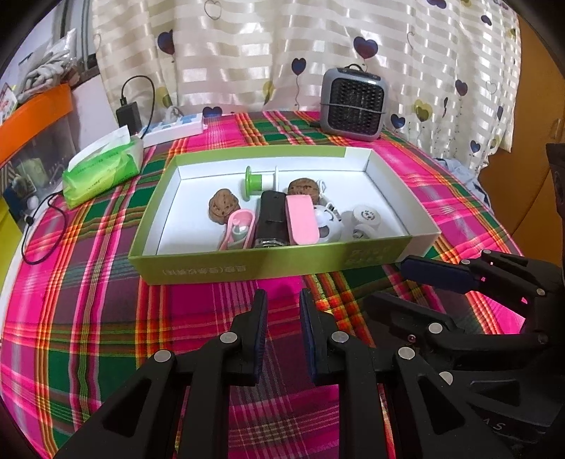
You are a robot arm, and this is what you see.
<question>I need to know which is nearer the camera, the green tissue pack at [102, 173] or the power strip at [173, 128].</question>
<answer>Going with the green tissue pack.</answer>
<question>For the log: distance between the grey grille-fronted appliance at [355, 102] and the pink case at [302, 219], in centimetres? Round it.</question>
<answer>My estimate is 29 cm.</answer>
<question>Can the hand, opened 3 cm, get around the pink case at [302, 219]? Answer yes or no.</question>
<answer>yes</answer>
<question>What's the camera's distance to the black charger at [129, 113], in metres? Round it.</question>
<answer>The camera is 0.28 m from the black charger at [129, 113].</answer>
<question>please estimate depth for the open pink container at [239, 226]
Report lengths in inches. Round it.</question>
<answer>It's roughly 7 in from the lens.</answer>
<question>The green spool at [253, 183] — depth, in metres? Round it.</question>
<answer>That's 0.19 m.</answer>
